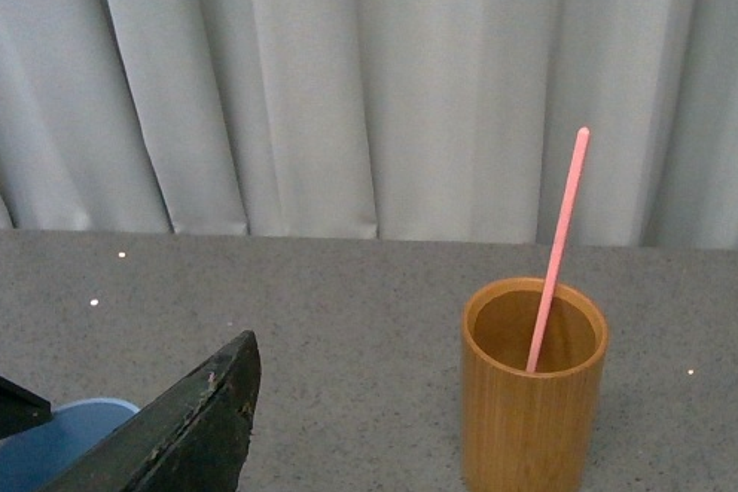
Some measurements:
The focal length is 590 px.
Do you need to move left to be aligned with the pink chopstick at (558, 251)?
No.
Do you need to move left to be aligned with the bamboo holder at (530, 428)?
No.
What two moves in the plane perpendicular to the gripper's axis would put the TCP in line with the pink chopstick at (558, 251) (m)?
0.060 m right / 0.125 m down.
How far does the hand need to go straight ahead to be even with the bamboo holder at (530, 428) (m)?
0.142 m.
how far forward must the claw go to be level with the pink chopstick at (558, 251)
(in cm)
21.7 cm.
